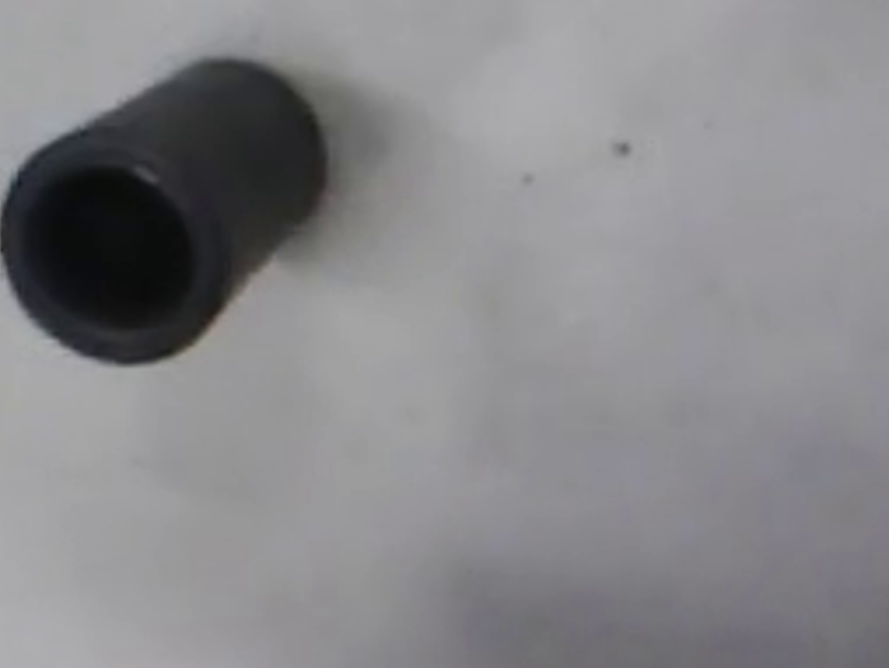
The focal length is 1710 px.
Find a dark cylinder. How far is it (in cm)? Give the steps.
Position in the image: (138, 218)
Edge pixels: (85, 127), (241, 282)
Size in the image = √((241 - 85)² + (282 - 127)²) = 220 px
Real size ≈ 1.6 cm
Depth = focal length × real size / size in the image = 1710 × 1.6 / 220 = 12.4 cm
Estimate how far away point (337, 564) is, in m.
0.16
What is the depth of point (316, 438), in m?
0.16
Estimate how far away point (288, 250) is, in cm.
15.3
